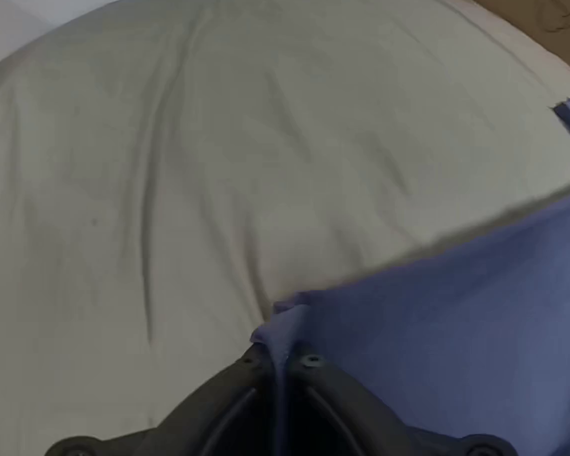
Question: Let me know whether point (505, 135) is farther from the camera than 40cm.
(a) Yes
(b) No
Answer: (b) No

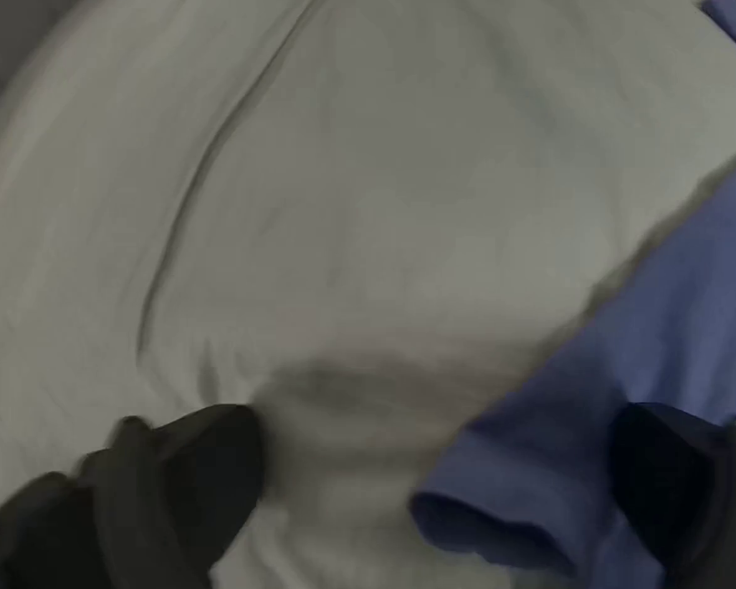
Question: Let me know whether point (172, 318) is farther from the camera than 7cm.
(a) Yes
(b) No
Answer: (a) Yes

